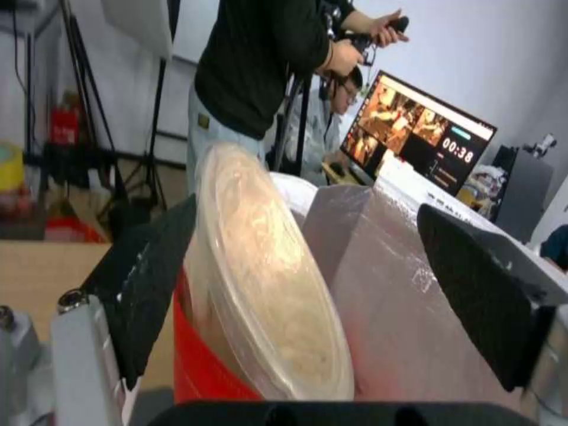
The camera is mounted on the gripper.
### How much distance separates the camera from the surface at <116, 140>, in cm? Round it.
~249 centimeters.

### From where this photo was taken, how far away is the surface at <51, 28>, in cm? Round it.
~171 centimeters.

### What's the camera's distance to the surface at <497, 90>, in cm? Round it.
~374 centimeters.

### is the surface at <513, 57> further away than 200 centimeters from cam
Yes.

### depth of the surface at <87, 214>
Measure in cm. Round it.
~162 centimeters.

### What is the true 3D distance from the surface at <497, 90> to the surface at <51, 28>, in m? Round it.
~4.67 meters.

